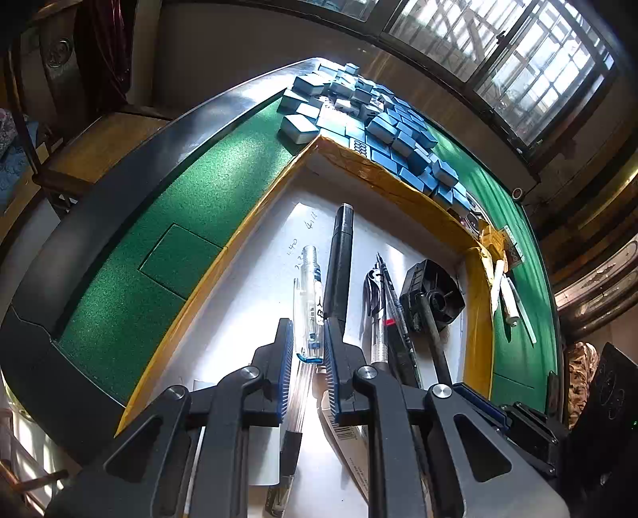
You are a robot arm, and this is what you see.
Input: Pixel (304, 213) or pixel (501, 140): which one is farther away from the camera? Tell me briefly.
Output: Measured from the camera, the farther of pixel (304, 213) and pixel (501, 140) is pixel (501, 140).
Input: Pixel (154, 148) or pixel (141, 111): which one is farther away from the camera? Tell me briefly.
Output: Measured from the camera, the farther of pixel (154, 148) and pixel (141, 111) is pixel (141, 111).
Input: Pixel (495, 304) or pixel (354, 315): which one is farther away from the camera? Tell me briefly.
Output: Measured from the camera, the farther of pixel (495, 304) and pixel (354, 315) is pixel (495, 304).
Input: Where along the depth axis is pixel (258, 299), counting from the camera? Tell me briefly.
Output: Looking through the camera, pixel (258, 299) is about 15.8 cm away.
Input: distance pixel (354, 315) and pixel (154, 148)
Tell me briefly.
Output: The vector from pixel (354, 315) to pixel (154, 148) has a length of 24.3 cm.
